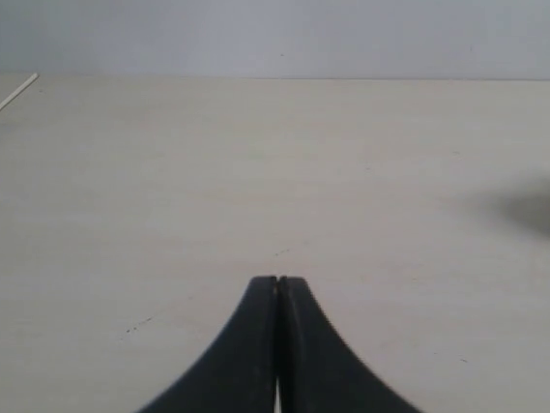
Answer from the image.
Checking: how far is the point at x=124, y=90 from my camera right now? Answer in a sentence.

It's roughly 62.3 cm from the lens.

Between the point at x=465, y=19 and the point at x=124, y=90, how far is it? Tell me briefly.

About 44.8 cm, straight-line.

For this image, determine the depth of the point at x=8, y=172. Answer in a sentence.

The camera is 47.0 cm from the point at x=8, y=172.

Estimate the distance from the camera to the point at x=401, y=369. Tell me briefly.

Depth: 29.7 cm.

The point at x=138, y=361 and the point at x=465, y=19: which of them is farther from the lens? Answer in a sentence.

The more distant is the point at x=465, y=19.

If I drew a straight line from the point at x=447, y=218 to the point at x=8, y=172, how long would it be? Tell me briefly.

~41.5 cm

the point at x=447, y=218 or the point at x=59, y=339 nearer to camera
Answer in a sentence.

That would be the point at x=59, y=339.

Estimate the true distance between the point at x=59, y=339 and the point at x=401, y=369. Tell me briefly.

Roughly 21.9 cm.

